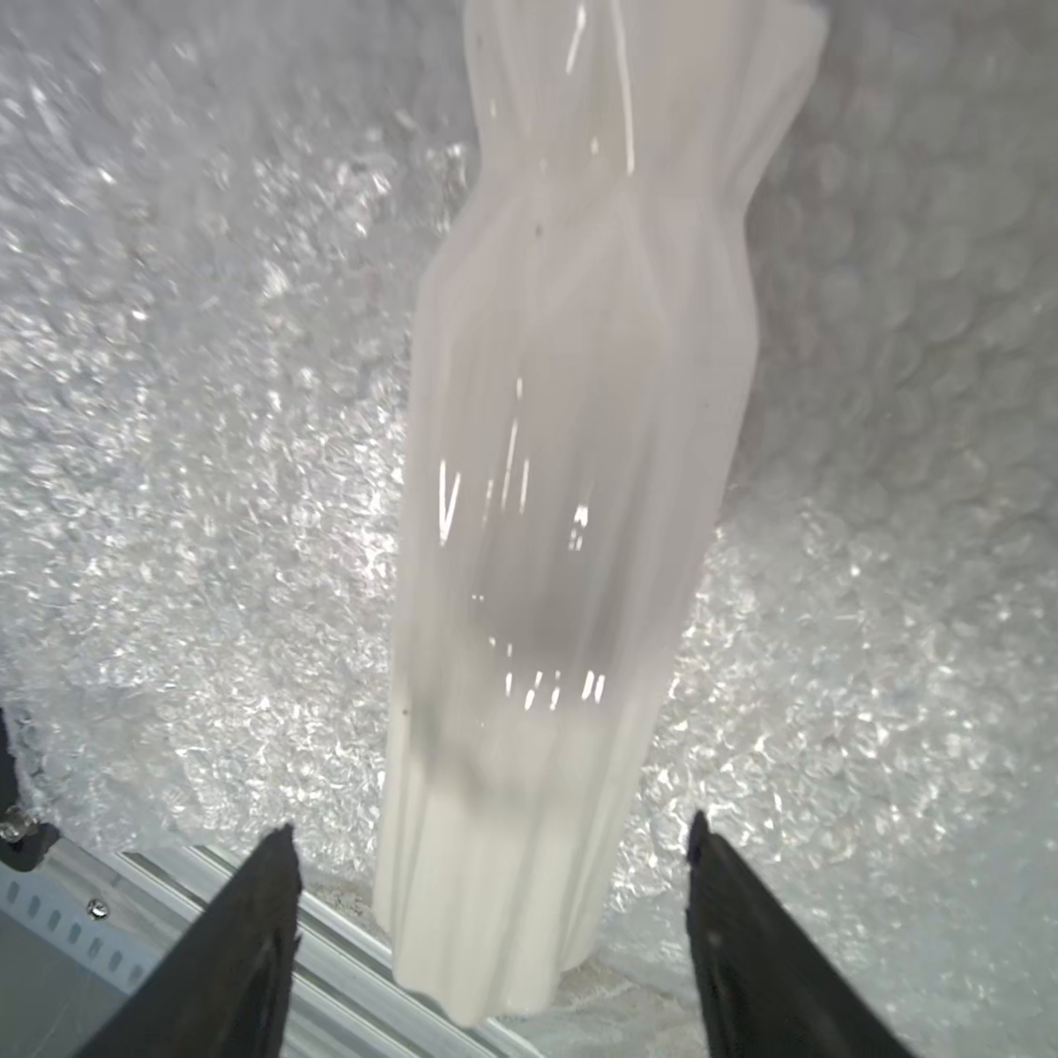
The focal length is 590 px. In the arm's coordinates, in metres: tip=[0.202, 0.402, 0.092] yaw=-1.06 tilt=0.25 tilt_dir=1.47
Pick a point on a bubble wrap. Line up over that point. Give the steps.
Bubble wrap: pixel (1032, 714)
Where the gripper would land: (581, 632)
Offset right in the picture ~ 0.114 m
Offset up in the picture ~ -0.010 m
Picture right, in the arm's axes = (cos(yaw), sin(yaw)) = (cos(-1.06), sin(-1.06)) = (0.489, -0.872)
Picture up, in the arm's axes = (-sin(yaw), cos(yaw)) = (0.872, 0.489)
Move = offset right * picture right + offset up * picture up = 0.114 * (0.489, -0.872) + (-0.010) * (0.872, 0.489) = (0.047, -0.104) m
New position = tip + move = (0.202, 0.402) + (0.047, -0.104) = (0.249, 0.298) m
Distance to move = sqrt(0.047**2 + (-0.104)**2) = 0.114 m
Lined up already (within 0.02 m)? 0.114 >= 0.02, so no
